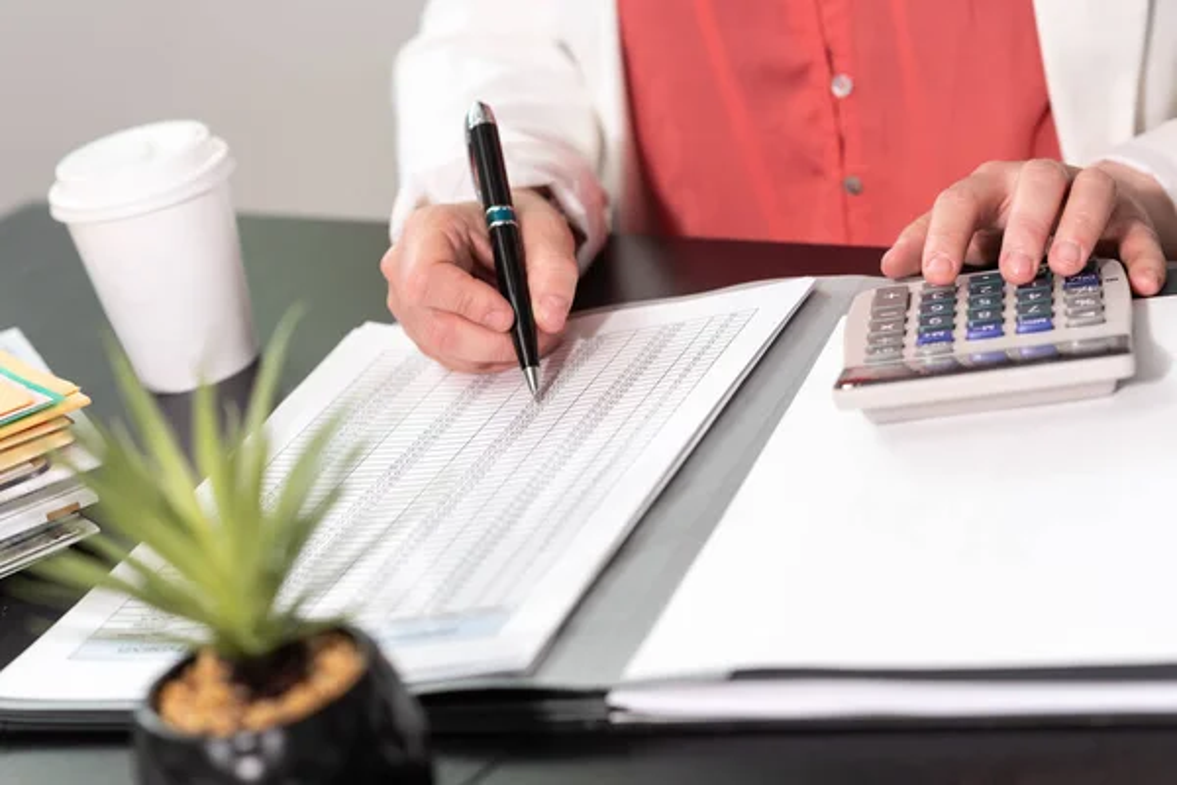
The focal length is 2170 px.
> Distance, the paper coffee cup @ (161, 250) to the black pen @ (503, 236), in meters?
0.162 m
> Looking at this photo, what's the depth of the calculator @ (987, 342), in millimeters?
818 mm
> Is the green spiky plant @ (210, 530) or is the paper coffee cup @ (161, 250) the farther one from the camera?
the paper coffee cup
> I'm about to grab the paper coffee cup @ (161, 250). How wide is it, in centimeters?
7.1 cm
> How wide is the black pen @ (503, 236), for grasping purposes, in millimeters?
13 mm
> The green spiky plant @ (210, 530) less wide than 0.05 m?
no
